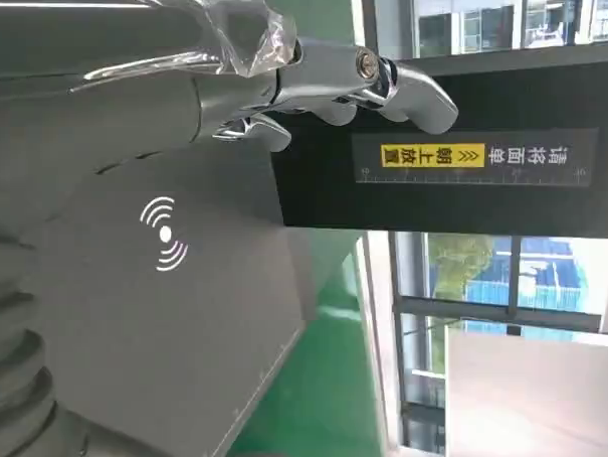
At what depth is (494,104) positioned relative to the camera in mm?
314

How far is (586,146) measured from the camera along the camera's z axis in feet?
0.966

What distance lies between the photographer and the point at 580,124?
29.1 centimetres

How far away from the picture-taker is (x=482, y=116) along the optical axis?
1.054ft

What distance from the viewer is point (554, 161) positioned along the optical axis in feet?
1.015

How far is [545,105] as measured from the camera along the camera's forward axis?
0.977 ft
